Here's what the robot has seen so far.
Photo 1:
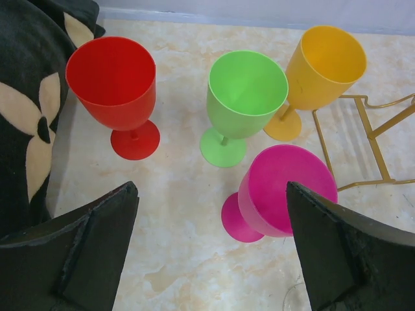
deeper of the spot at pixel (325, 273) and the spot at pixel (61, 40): spot at pixel (61, 40)
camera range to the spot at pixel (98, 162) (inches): 14.8
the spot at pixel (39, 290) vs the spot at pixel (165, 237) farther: spot at pixel (165, 237)
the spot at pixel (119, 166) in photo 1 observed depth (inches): 14.9
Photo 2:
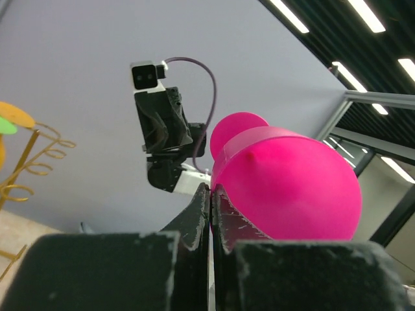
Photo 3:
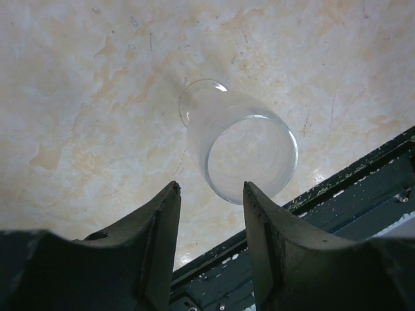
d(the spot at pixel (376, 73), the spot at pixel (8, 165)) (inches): 18.9
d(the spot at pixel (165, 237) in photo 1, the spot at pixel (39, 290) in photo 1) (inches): 11.6
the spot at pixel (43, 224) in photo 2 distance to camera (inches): 29.9
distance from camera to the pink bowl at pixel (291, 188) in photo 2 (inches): 7.1
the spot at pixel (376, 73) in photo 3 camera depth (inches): 13.1
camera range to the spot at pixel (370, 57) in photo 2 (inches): 108.6
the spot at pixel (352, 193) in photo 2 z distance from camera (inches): 5.8
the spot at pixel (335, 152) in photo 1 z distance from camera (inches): 17.0
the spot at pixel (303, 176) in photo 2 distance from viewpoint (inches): 6.8
